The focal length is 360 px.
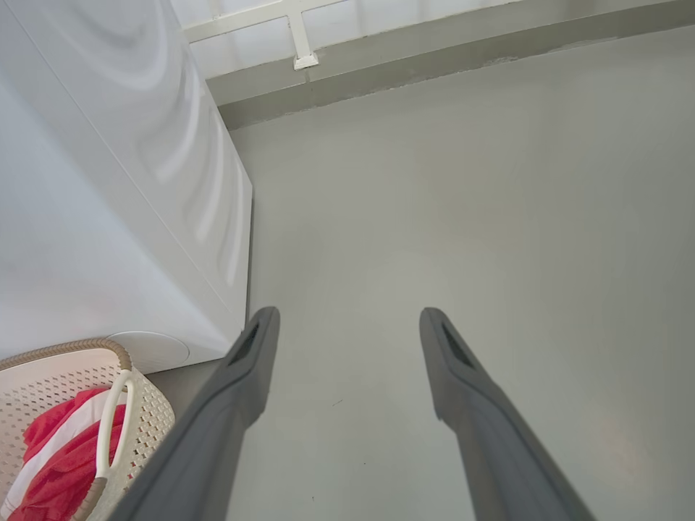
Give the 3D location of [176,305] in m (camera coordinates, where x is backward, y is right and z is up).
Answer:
(-0.366, -0.180, -0.047)

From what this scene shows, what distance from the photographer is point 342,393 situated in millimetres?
420

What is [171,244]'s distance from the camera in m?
0.34

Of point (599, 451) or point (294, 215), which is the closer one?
point (599, 451)

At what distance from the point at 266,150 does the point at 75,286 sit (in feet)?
1.79

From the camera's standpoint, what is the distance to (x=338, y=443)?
0.39 meters

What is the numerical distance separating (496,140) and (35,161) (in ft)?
2.16

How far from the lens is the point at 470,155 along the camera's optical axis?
2.091 ft

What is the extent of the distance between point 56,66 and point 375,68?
2.403 ft

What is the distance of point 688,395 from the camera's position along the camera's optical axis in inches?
13.73

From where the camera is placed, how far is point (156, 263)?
0.32 metres

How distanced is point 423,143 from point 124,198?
1.807 feet

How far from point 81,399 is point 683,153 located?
0.92 m

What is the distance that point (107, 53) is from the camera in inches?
11.57

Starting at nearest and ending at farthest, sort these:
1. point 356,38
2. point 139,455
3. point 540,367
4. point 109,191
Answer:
point 109,191, point 139,455, point 540,367, point 356,38

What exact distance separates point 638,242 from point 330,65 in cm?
75.0

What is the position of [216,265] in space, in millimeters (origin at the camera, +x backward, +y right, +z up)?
(-439, -164, -7)

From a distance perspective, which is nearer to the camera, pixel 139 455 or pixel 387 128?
pixel 139 455

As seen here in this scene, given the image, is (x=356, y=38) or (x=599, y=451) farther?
(x=356, y=38)

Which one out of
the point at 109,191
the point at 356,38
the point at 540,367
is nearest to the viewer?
the point at 109,191

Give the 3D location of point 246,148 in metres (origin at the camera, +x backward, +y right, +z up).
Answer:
(-0.822, -0.238, 0.262)

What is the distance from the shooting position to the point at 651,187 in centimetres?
51.5

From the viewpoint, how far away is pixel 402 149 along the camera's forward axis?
2.267 ft
